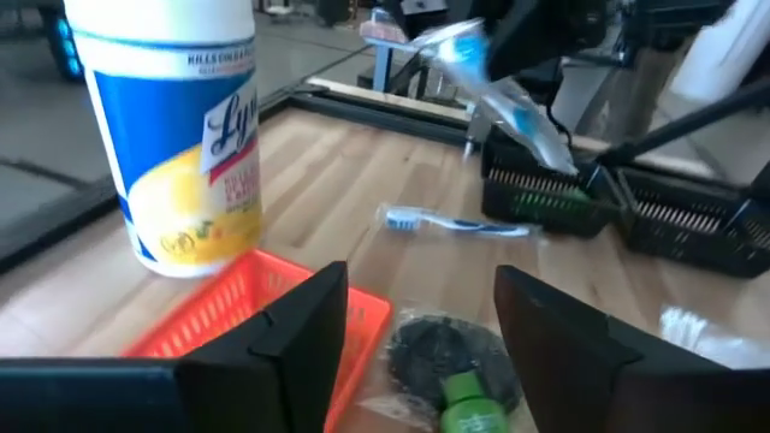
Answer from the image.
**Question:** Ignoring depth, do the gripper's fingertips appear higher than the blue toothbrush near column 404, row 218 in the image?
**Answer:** No.

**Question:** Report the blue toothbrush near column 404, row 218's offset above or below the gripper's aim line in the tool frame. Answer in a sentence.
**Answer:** Move 3.2 inches down.

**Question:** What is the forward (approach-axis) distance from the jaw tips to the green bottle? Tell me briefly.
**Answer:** Still 2.9 inches.

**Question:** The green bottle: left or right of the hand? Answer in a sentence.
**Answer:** It's right for the green bottle.

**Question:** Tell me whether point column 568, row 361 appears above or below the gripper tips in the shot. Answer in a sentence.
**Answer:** In the shot, point column 568, row 361 is below the gripper tips.

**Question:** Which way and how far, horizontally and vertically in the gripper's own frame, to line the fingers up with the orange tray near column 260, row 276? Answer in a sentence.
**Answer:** Move 3.9 inches to the left and 3.0 inches down.

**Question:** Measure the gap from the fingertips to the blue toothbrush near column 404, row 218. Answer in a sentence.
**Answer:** It's 11.7 inches.

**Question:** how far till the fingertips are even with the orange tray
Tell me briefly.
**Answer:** 5.8 inches along the approach axis.

